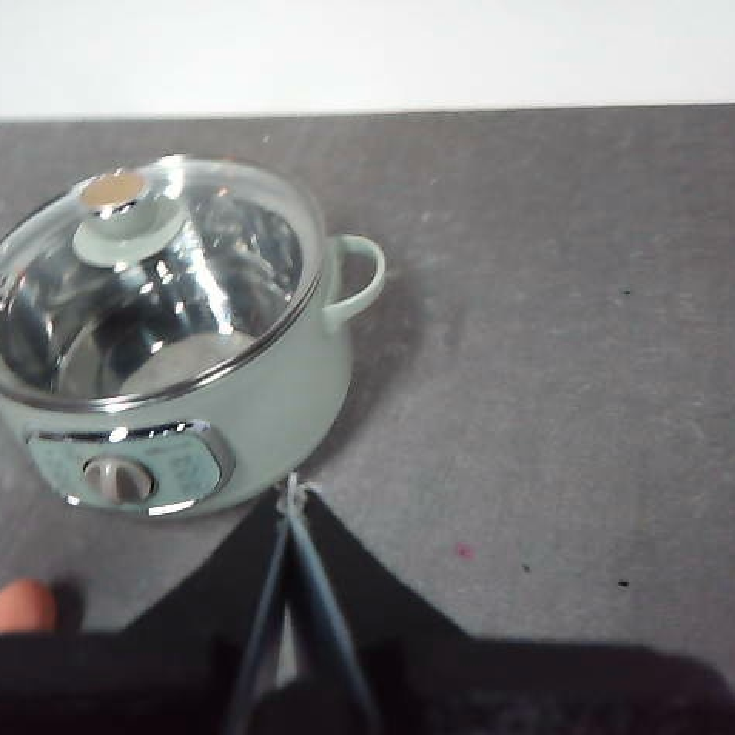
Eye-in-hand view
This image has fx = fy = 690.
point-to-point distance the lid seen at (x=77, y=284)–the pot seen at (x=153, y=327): 7 centimetres.
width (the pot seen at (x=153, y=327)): 23 centimetres.
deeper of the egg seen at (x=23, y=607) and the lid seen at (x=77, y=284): The lid.
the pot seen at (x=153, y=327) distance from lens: 57 centimetres.
